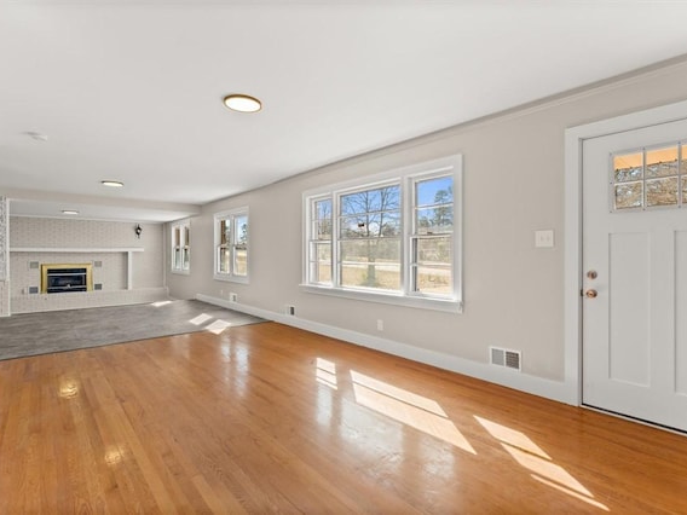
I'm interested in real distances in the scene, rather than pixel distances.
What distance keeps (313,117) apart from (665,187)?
104 inches

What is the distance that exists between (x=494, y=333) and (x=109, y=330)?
5.32m

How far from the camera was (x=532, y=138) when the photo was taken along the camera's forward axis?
2.80 meters

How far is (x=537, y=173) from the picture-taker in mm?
2778

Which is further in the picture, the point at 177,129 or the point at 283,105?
the point at 177,129

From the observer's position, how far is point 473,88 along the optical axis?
2.54m

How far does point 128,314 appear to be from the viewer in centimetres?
667

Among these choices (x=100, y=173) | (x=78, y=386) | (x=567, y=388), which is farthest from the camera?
(x=100, y=173)

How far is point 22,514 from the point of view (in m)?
1.57

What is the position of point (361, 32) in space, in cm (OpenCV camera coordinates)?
(10, -122, 191)

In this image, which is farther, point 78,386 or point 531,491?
point 78,386

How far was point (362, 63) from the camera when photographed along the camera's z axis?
2220 millimetres

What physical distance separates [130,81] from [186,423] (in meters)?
2.35

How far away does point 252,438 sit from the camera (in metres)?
2.20

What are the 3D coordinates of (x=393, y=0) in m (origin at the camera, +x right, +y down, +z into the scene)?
(0.24, -1.23, 1.68)

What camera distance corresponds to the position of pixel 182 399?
2807mm

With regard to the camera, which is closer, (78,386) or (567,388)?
(567,388)

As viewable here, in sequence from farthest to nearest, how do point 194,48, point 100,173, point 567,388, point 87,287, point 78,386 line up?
point 87,287 > point 100,173 > point 78,386 > point 567,388 > point 194,48

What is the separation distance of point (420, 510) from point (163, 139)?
3.91 meters

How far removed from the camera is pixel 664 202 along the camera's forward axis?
221cm

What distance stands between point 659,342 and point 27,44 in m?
4.19

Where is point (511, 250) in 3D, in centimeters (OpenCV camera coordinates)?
(142, -6, 294)

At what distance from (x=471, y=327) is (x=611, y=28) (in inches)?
91.6
